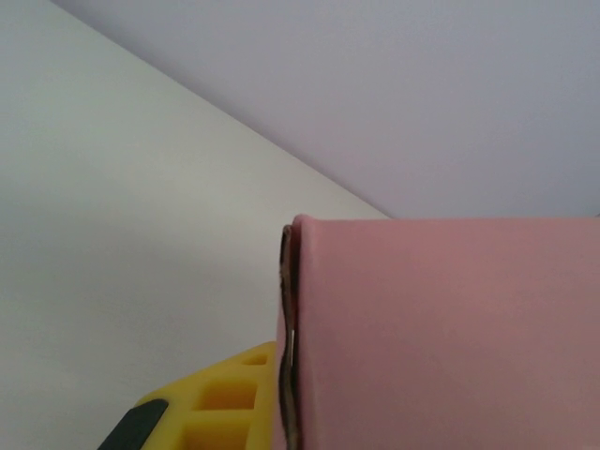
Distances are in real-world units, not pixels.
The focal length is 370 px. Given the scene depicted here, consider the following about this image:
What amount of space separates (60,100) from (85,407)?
0.931 feet

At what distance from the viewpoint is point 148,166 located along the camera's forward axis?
37.3cm

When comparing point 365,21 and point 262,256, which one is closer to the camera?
point 262,256

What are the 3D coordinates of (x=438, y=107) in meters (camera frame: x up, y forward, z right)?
(0.190, 0.591, 0.229)

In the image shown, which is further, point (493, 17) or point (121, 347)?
point (493, 17)

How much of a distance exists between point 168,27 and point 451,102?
43.9 cm

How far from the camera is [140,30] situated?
1.639ft

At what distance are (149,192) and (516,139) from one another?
23.84 inches

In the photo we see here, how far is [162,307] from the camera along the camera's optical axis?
289 mm

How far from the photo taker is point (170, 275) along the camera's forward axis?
0.31 metres

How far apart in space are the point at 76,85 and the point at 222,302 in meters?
0.27

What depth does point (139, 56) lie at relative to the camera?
0.52 meters

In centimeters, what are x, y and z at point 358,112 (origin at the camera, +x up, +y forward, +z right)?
(18.3, 59.6, 10.0)

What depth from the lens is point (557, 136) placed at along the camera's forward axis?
630mm

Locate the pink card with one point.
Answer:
(450, 328)

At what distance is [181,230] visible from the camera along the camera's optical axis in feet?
1.15

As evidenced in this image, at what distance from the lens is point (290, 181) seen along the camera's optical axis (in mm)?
539

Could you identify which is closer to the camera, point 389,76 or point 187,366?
point 187,366
